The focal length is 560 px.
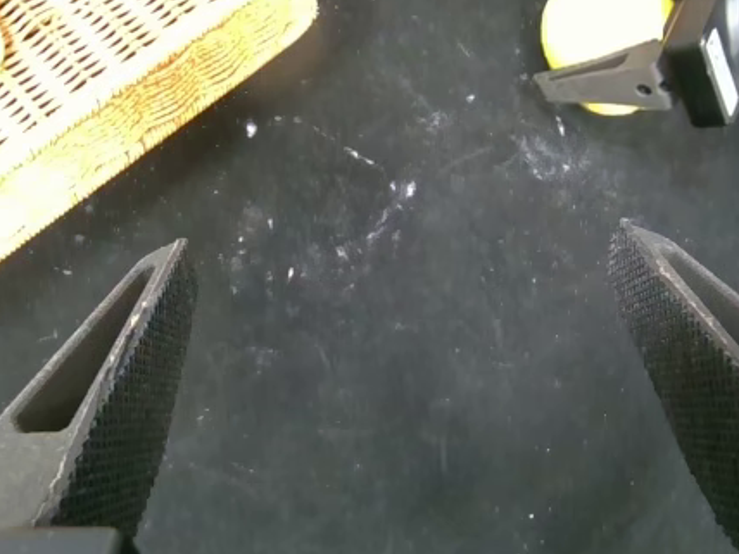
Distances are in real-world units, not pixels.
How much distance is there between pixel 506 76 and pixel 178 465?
27.5 cm

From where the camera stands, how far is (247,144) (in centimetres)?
29.4

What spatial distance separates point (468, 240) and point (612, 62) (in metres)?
0.109

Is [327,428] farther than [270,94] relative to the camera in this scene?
No

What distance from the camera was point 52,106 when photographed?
0.273m

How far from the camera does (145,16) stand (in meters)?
0.289

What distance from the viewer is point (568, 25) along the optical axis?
28.9 centimetres

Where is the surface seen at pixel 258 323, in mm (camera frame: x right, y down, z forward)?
(-56, 23, 279)

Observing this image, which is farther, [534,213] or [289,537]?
[534,213]

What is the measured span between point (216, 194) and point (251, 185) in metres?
0.018

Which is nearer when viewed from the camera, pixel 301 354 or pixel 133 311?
pixel 133 311

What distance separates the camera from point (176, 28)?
228mm

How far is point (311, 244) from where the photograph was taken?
290 millimetres

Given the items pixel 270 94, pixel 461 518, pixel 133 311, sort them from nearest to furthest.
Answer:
pixel 133 311 → pixel 461 518 → pixel 270 94

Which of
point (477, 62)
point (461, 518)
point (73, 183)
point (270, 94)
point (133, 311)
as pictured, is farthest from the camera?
point (477, 62)

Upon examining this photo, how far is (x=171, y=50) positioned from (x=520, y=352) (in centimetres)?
22.2

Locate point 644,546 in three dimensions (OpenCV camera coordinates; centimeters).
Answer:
(14.2, 13.9, 29.0)

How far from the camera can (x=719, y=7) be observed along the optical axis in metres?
0.230

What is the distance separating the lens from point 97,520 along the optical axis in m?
0.074

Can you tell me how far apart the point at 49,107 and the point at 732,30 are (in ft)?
1.038

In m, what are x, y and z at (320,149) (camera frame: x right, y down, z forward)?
(-0.027, -0.069, 0.300)

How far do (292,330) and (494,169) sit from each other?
14.3cm

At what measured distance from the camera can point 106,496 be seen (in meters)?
0.076
